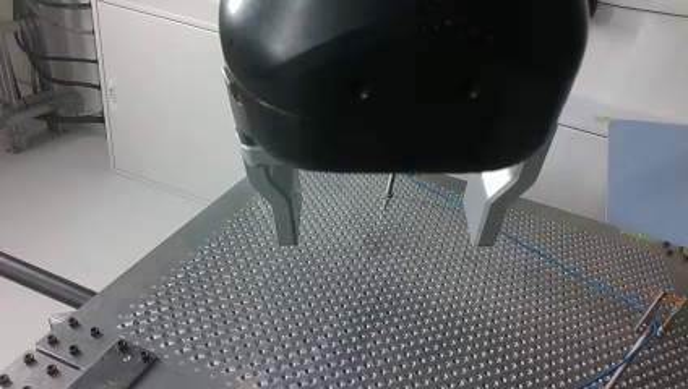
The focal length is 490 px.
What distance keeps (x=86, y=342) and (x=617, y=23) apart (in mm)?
1344

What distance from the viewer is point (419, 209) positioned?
918mm

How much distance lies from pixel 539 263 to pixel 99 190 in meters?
1.741

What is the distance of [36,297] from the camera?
1.538 meters

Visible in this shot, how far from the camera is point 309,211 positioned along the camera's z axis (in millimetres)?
853

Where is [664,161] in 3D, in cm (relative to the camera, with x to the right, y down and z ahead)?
(75.5, -11.7, 118.6)

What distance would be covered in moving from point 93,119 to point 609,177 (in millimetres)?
2088

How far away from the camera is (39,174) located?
199.9cm

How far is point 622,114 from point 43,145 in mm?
2245

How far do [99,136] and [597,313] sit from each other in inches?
87.70

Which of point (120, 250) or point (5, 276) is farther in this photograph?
point (120, 250)

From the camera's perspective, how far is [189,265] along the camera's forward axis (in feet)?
2.265

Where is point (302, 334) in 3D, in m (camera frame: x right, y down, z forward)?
(-0.059, 0.157, 0.618)

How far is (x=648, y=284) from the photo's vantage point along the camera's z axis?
840mm

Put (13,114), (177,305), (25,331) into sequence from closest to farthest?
(177,305)
(25,331)
(13,114)

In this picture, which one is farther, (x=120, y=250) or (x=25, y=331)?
(x=120, y=250)

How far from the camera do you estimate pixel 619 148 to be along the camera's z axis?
1.245 meters

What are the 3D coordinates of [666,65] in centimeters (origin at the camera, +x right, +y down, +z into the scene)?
(80.2, -36.6, 125.1)

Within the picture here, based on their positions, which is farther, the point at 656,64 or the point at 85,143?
the point at 85,143

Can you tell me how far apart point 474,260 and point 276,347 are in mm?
376

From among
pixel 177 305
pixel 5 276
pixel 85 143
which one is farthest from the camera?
pixel 85 143

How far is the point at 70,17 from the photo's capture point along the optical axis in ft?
6.621

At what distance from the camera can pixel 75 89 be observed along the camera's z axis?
2189 millimetres
